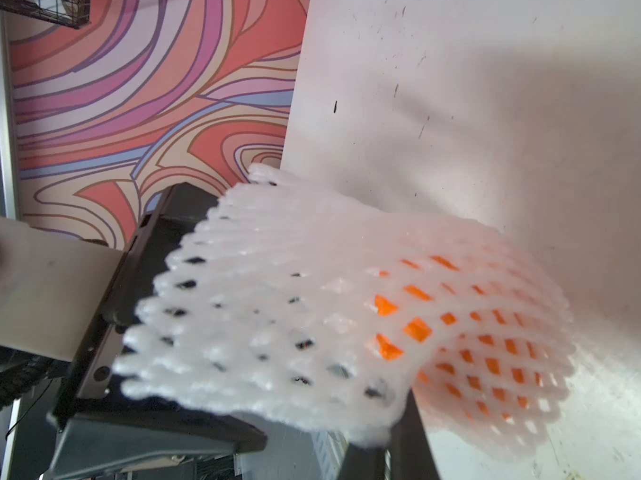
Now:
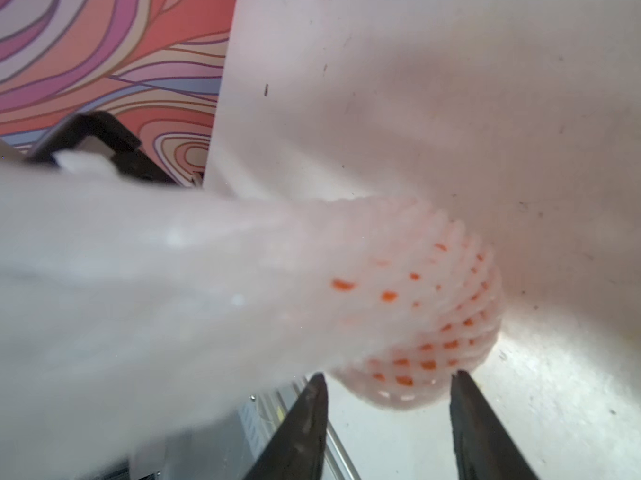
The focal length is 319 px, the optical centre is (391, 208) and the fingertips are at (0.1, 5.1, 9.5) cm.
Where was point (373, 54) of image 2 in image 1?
[450, 75]
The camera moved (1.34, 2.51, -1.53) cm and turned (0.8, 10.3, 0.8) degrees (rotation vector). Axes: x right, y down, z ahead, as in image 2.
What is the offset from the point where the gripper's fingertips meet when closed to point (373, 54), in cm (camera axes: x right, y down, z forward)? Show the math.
Match in image 1: (450, 75)
Lens distortion: small, but non-square pixels can throw off triangulation
Depth ≈ 24.0 cm
Right of the camera ≈ -1.4 cm
Down from the camera ≈ -10.8 cm
Offset = (right, down, depth) − fingertips = (-1.4, -10.8, 24.0) − (0.1, 5.1, 9.5) = (-1.5, -15.9, 14.5) cm
Would closing now pinch that exact spot? no
